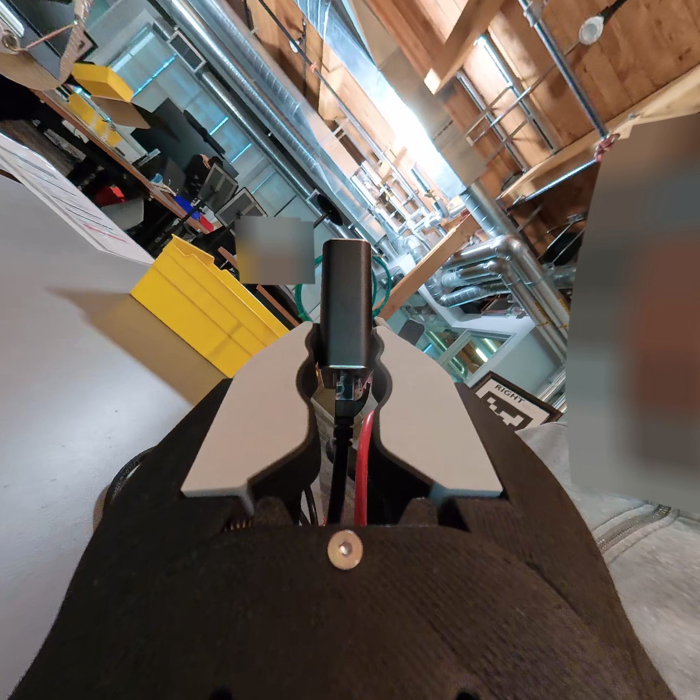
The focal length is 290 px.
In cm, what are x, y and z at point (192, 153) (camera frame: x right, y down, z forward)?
(-262.0, -326.8, 487.9)

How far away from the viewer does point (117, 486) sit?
0.576 ft

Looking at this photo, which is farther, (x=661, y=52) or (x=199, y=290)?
(x=661, y=52)

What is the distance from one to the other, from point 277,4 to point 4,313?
18.078ft

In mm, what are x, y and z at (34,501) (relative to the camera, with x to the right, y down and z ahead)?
(-149, 71, 139)

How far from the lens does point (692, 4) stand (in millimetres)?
1540

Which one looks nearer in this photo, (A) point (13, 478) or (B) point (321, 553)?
(B) point (321, 553)

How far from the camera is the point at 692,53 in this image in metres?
1.66

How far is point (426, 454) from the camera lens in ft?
0.23

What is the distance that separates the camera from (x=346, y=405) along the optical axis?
0.410 feet

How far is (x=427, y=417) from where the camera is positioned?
3.15 inches

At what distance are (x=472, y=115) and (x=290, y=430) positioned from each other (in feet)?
12.68

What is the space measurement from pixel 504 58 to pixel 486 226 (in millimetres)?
1255

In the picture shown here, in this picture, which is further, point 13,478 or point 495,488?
point 13,478

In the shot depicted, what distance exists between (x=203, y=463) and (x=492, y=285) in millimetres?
3848

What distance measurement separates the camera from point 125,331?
324 mm

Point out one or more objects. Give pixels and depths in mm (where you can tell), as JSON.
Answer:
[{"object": "red cord", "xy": [363, 466]}, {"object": "switch", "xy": [344, 303], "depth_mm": 122}, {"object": "yellow bin", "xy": [204, 303], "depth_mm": 419}, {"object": "black cable", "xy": [339, 466]}, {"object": "white table", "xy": [57, 378], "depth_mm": 202}]

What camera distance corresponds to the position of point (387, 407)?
8.4cm
